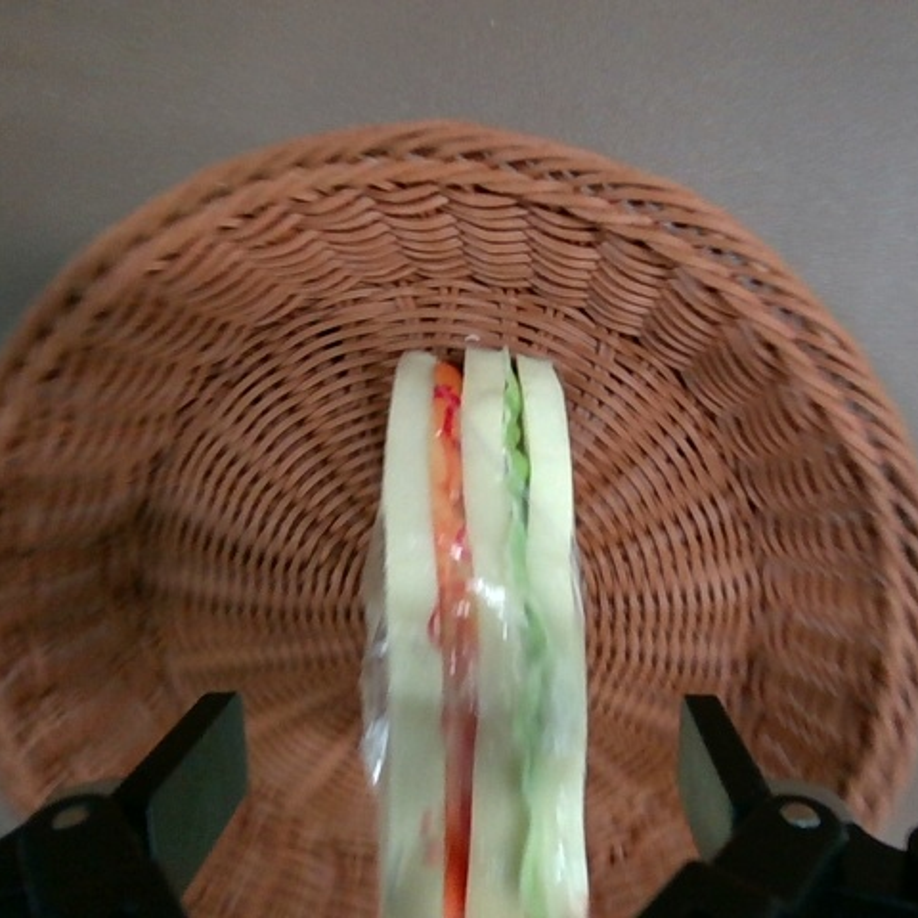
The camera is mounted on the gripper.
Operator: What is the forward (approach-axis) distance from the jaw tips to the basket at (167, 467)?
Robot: ~10.0 cm
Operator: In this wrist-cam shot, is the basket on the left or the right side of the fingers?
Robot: left
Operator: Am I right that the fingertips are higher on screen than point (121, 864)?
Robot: yes
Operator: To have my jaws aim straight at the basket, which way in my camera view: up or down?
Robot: up
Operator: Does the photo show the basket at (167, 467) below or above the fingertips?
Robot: above
